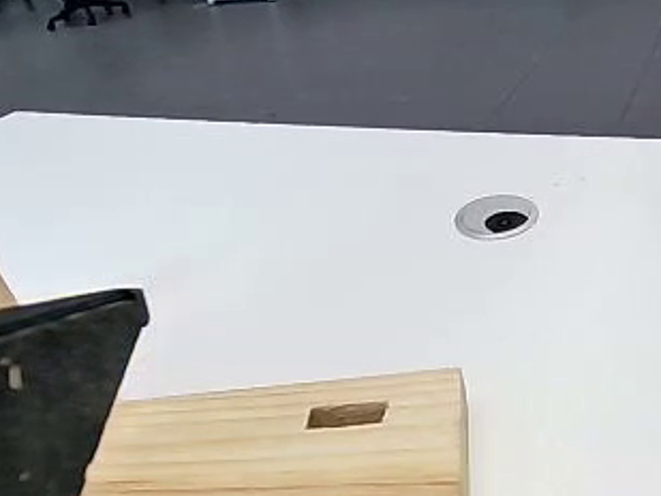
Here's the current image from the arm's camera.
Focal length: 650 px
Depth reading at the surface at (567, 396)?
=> Approx. 290 millimeters.
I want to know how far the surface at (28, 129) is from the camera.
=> Approx. 829 millimeters.
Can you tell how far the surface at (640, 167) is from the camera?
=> Approx. 447 millimeters.
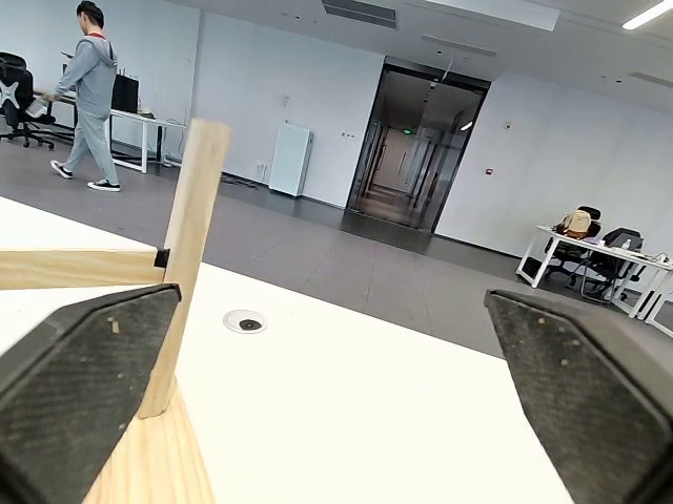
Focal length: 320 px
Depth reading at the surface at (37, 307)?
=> Approx. 354 millimeters.
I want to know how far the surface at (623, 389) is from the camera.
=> Approx. 52 millimeters.
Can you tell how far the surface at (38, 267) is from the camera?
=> Approx. 193 millimeters.
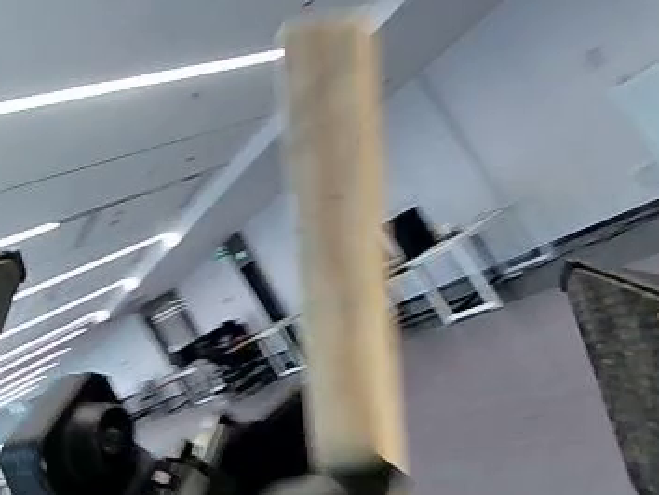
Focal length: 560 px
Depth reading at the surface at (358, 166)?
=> Approx. 135 millimeters.
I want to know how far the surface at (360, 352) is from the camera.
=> Approx. 181 millimeters.
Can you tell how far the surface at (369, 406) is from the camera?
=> Approx. 183 millimeters.
